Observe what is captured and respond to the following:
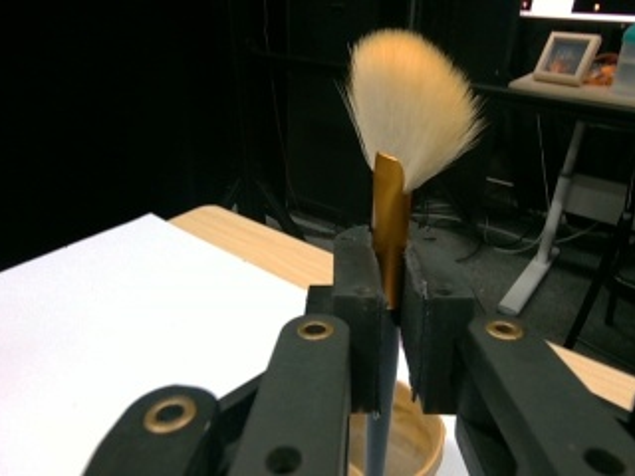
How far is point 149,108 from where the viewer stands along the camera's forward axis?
54.93 inches

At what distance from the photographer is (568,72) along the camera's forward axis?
1029mm

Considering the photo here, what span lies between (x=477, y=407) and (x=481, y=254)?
68.44 inches

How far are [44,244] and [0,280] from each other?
87.4cm

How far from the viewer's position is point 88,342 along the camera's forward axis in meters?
0.421

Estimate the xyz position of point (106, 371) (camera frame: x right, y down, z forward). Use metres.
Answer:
(-0.183, 0.117, 0.389)

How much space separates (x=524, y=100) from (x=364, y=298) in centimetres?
97.2

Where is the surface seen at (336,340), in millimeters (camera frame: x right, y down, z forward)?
(3, 16, 68)

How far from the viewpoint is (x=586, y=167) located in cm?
132.8

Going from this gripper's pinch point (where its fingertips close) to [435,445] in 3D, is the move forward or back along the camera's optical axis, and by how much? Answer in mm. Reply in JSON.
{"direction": "forward", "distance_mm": 128}

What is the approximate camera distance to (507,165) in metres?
1.847

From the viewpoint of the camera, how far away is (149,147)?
1436 millimetres

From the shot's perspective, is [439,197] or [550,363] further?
[439,197]

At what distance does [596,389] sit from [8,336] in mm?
551

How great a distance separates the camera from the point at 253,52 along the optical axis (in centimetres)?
136.3

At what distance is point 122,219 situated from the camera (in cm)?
143.6

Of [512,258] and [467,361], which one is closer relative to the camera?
[467,361]

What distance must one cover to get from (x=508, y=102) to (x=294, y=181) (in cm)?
101.7

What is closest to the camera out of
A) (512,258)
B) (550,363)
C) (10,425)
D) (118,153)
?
(550,363)

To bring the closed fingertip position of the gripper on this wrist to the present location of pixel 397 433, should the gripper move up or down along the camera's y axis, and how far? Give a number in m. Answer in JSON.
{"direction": "down", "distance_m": 0.124}

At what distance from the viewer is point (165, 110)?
144.3 centimetres

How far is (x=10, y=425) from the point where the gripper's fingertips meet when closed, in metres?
0.369

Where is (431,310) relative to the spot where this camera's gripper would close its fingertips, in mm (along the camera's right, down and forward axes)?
(3, 6, -38)

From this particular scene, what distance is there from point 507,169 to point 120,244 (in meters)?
1.719

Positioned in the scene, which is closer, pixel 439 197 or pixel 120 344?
pixel 120 344

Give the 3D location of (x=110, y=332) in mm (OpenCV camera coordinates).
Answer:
(-199, 91, 431)

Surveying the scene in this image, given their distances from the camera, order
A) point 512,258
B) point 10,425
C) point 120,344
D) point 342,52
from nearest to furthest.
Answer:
1. point 10,425
2. point 120,344
3. point 342,52
4. point 512,258
